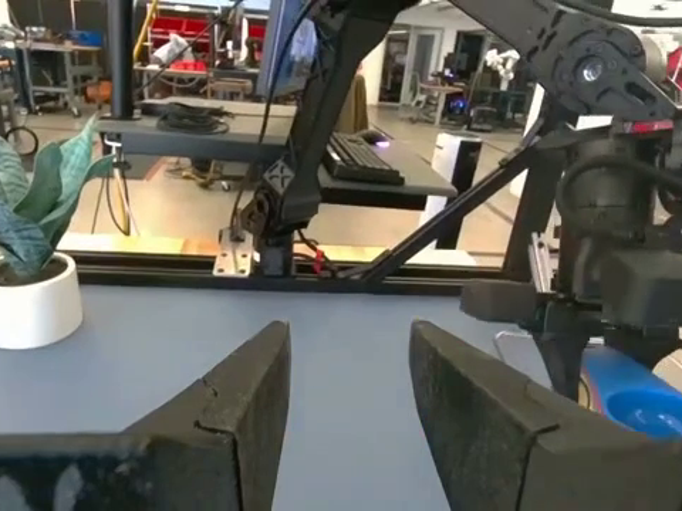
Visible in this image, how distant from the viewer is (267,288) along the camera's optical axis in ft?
2.088

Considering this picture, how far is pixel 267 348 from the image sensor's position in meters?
0.087

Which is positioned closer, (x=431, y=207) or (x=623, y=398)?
(x=623, y=398)

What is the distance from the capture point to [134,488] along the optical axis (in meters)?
0.035

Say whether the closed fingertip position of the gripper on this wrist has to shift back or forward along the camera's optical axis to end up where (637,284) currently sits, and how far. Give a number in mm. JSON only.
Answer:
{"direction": "forward", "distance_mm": 163}

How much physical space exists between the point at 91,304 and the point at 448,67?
4.660 meters

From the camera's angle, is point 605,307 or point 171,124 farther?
point 171,124

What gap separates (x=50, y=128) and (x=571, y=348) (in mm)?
5389

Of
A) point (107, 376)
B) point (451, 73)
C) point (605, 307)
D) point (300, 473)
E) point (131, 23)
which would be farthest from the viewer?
point (451, 73)

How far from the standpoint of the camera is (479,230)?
3.344 m

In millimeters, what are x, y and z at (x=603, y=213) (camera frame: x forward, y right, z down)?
(321, 176, -28)

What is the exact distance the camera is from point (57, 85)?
4.661 m

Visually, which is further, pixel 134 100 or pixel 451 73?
pixel 451 73

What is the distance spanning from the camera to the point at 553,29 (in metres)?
0.327

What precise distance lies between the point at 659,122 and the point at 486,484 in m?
0.319

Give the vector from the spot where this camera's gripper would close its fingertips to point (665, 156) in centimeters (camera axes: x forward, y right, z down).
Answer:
(19.5, 20.3, -8.3)

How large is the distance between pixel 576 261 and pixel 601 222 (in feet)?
0.101

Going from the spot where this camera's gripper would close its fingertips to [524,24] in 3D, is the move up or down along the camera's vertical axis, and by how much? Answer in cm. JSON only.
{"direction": "up", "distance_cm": 18.8}

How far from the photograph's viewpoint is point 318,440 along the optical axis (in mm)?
399

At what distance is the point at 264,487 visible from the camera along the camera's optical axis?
76 mm

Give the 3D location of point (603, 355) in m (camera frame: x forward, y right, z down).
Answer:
(0.343, 0.188, 0.073)

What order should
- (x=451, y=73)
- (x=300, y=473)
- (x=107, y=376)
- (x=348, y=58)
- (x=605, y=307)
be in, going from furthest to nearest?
1. (x=451, y=73)
2. (x=348, y=58)
3. (x=107, y=376)
4. (x=300, y=473)
5. (x=605, y=307)

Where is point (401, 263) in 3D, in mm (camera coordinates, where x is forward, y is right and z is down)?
(658, 83, 11)

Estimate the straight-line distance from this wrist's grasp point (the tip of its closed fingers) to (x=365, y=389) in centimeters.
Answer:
38.0

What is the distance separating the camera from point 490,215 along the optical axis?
368.8 cm

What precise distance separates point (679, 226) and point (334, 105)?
13.68 inches

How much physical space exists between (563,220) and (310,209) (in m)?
0.341
